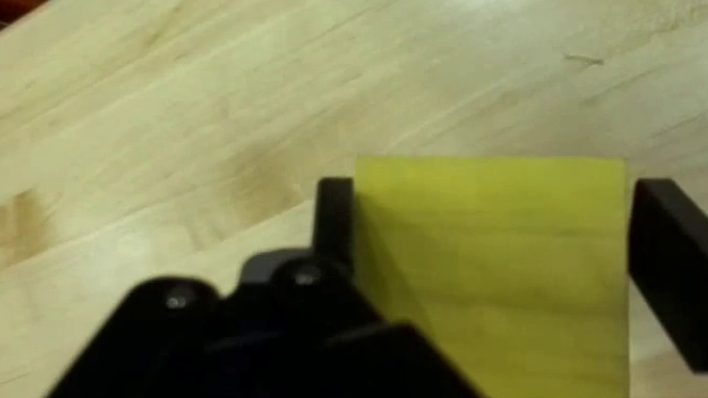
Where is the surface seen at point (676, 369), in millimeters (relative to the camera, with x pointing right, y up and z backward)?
(86, -45, -213)

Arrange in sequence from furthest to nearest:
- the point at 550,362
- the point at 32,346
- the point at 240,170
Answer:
1. the point at 32,346
2. the point at 240,170
3. the point at 550,362

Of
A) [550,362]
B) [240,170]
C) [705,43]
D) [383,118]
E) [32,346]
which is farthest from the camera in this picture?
[32,346]

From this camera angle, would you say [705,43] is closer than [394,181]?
No

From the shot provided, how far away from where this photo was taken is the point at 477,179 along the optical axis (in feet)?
0.495

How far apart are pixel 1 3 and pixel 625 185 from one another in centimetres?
91.3

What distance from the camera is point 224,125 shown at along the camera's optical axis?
0.283 m

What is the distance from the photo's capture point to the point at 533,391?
0.142m

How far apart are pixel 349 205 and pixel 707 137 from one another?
122 millimetres

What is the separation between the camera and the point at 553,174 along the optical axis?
0.481 feet

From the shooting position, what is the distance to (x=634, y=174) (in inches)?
8.78

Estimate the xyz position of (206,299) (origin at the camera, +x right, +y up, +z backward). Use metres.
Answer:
(-0.021, -0.014, -0.115)

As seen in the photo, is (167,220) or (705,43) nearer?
(705,43)

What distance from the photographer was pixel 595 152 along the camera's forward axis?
8.99 inches

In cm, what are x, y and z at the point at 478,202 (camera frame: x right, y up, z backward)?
(2.4, 0.0, -15.0)

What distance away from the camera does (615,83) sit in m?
0.228

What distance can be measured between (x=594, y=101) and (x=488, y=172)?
95 millimetres

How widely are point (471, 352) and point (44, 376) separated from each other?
0.701ft

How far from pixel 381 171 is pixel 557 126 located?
0.312ft

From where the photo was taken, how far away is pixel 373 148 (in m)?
0.258

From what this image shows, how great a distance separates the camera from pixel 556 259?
143 millimetres

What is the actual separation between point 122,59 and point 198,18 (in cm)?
3.7
